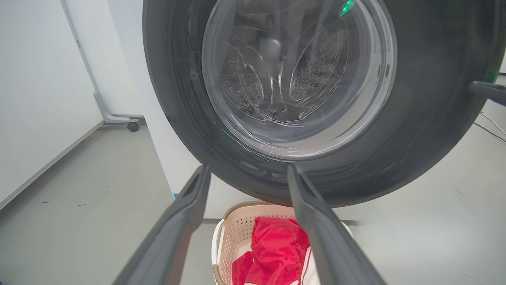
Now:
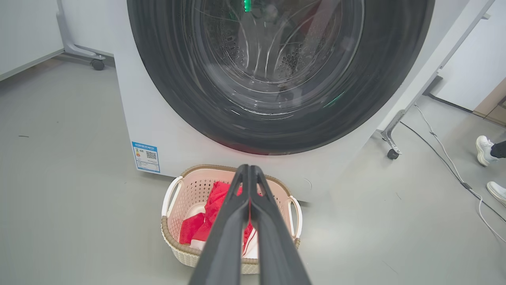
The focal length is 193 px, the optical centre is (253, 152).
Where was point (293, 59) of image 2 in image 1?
[305, 80]
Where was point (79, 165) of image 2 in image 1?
[132, 223]
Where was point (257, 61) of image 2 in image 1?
[272, 92]
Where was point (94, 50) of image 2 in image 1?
[128, 115]
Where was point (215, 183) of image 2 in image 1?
[256, 219]
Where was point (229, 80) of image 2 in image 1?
[249, 116]
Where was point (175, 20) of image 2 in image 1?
[189, 78]
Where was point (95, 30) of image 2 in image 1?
[126, 98]
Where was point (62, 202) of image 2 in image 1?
[122, 261]
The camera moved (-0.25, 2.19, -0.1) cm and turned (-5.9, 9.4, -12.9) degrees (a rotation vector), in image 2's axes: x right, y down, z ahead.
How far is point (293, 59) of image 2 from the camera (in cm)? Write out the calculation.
In image 1: (305, 80)
Lens distortion: small
Corrected for the turn = (305, 80) rotated by (5.9, -9.4, 12.9) degrees = (291, 70)
Parallax in y = 70 - 59 = 11 px
Pixels from centre = 70 - 152 = -82 px
Depth = (focal length · move down - pixels from centre · move ahead) / parallax = (193 · 2.19 - (-82) · (-0.1)) / 11 = (422.67 - 8.2) / 11 = 414.47 / 11 = 37.7 cm
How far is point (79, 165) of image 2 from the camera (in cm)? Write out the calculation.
In image 1: (132, 223)
Lens distortion: too large to triangulate
Depth by eye ≈ 47.8 cm
